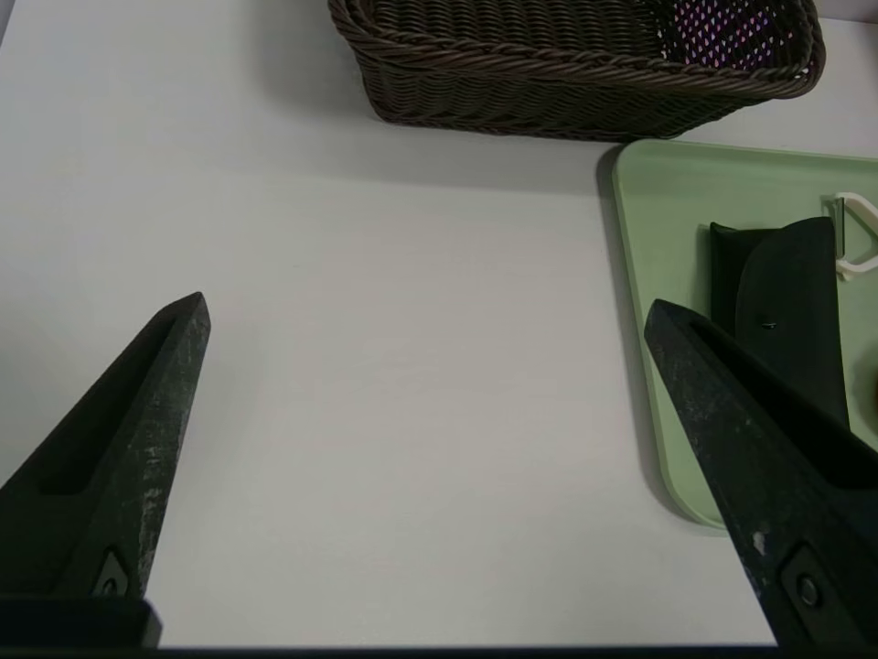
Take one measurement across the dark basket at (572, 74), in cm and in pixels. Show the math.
Physical size: about 27.1 cm
Edge pixels: (360, 71), (821, 71)
Apparent size = 821 - 360 = 461 px
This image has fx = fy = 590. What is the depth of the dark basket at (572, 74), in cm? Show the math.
Depth = focal length * physical size / apparent size = 590 * 27.1 / 461 = 34.7 cm
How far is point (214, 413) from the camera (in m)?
0.324
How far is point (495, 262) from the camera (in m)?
0.381
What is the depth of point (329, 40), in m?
0.436
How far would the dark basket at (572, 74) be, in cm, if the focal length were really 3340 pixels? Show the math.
Depth = focal length * physical size / apparent size = 3340 * 27.1 / 461 = 196.3 cm
